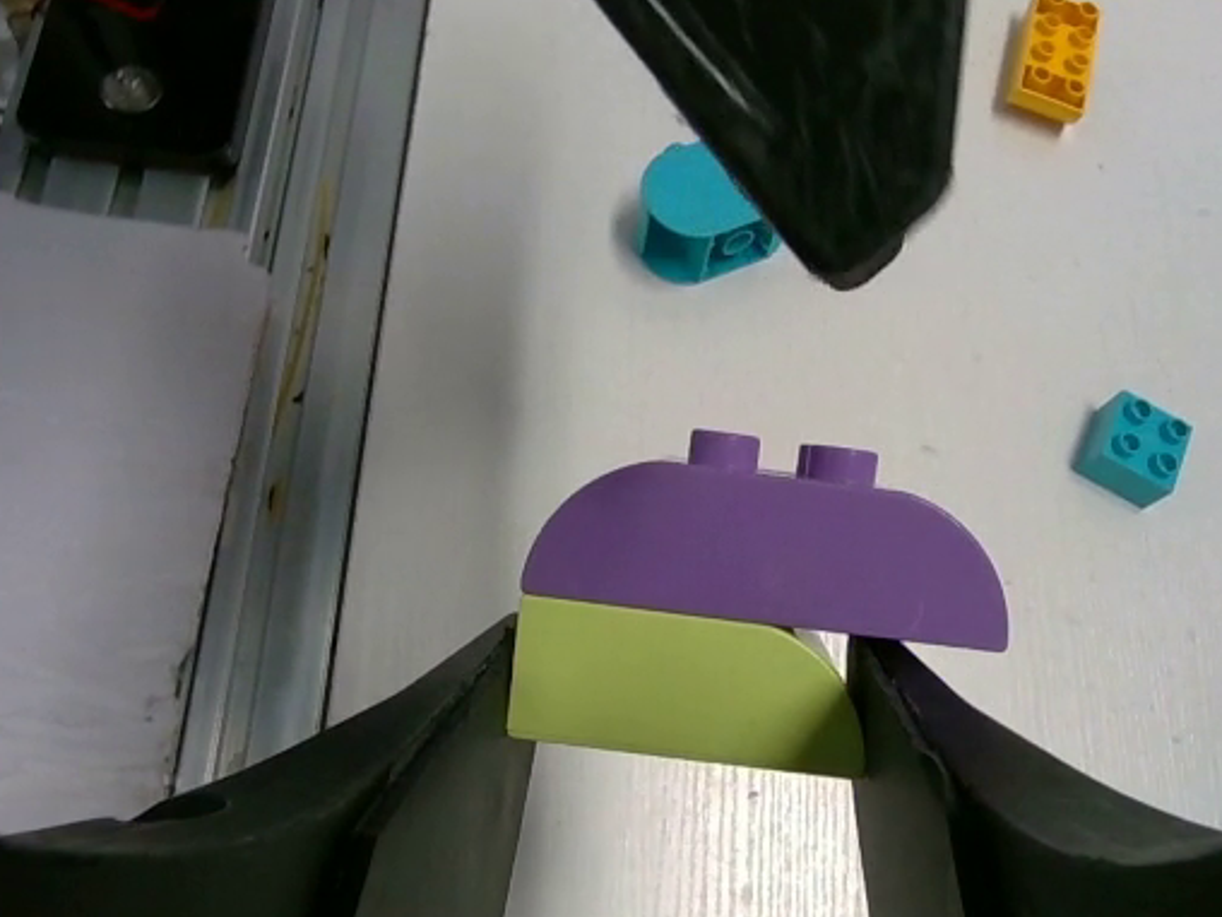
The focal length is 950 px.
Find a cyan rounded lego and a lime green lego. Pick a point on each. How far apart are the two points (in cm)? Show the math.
Cyan rounded lego: at (698, 210), depth: about 33.8 cm
Lime green lego: at (677, 687), depth: about 12.1 cm
Offset across the image: about 13.7 cm
Depth offset = 33.8 - 12.1 = 21.7 cm
Total distance = sqrt(offset across the image^2 + depth offset^2) = sqrt(13.7^2 + 21.7^2) = 25.7 cm
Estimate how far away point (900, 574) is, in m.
0.120
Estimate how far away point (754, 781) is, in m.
0.309
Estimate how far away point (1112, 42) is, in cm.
44.8
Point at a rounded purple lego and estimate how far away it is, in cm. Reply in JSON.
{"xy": [770, 569], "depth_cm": 11.9}
